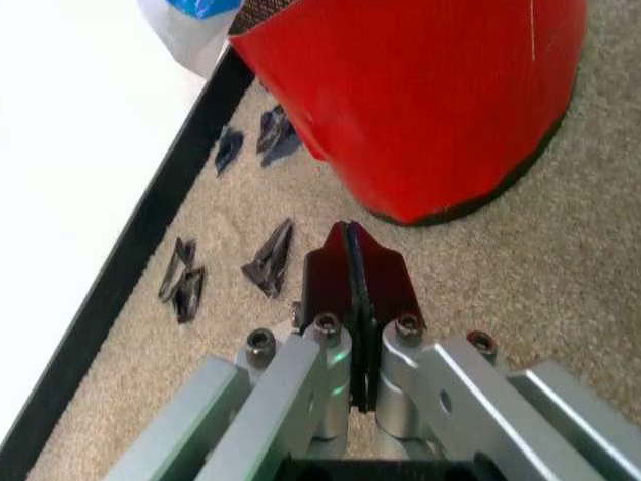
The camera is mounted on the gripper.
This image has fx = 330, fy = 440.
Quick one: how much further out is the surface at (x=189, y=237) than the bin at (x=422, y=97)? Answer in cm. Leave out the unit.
27.1

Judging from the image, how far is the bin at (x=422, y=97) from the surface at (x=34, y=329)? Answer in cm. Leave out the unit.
51.6

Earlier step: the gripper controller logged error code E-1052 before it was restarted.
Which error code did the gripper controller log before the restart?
The gripper controller logged error code E-1052.

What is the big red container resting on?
A speckled beige surface

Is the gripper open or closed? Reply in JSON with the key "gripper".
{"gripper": "closed"}

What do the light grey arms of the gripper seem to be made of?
Metal

